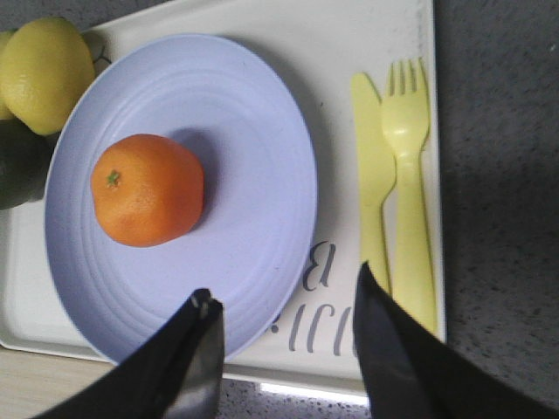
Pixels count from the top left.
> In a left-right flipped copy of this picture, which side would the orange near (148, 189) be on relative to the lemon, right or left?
Left
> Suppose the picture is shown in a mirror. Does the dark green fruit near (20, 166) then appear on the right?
Yes
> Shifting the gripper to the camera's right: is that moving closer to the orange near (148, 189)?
No
